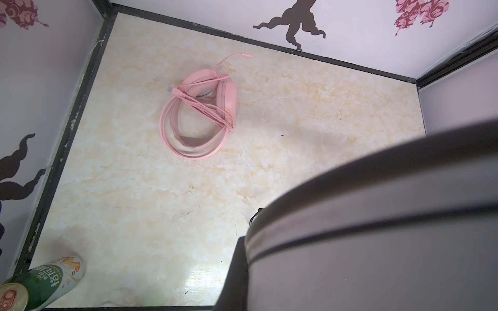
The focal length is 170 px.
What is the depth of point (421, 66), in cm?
69.3
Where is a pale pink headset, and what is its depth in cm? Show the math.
Location: (203, 86)
Opposite edges: (172, 94), (235, 111)
Apparent size = √((235 − 172)² + (111 − 94)²) = 65 px
Physical size ≈ 16.5 cm
Depth = focal length × physical size ÷ apparent size = 170 × 16.5 ÷ 65 = 43.2 cm
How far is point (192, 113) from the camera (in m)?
0.495
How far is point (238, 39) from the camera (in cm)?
59.5
